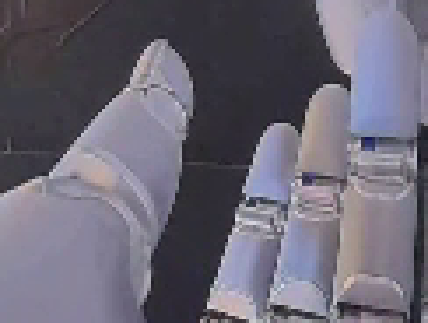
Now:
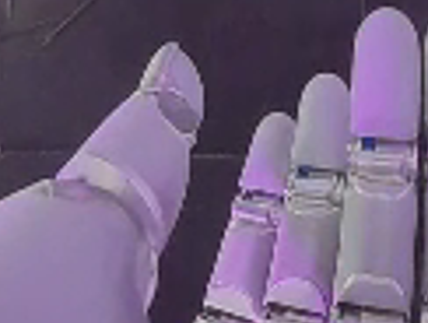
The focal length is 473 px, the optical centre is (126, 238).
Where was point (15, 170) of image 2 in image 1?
[24, 167]
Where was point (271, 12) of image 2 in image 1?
[284, 23]
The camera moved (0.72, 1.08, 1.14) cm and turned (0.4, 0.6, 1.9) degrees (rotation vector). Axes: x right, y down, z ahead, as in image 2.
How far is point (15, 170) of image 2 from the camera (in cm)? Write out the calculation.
Same point in image 1: (24, 167)
Lens distortion: too large to triangulate
Depth ≈ 102.1 cm
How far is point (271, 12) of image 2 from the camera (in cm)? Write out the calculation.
Same point in image 1: (284, 23)
Lens distortion: too large to triangulate
Depth ≈ 83.7 cm
